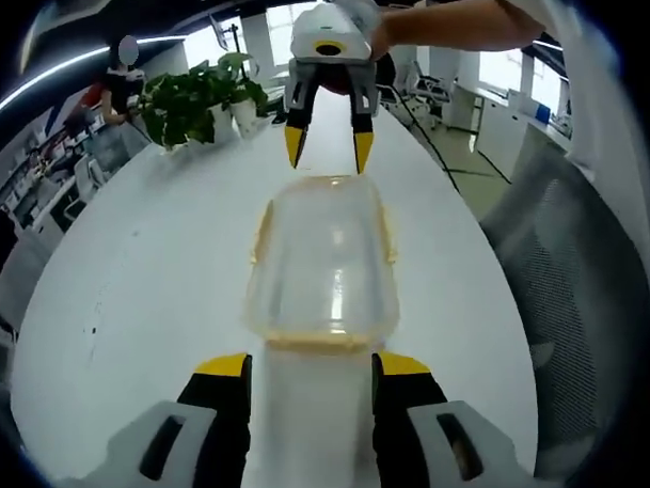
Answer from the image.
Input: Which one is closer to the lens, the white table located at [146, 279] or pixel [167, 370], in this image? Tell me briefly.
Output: Should be pixel [167, 370].
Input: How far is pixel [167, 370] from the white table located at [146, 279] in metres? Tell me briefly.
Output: Around 0.156 metres, point to point.
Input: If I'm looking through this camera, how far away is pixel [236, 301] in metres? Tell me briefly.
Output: Around 0.235 metres.
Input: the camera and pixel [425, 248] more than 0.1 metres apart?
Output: yes
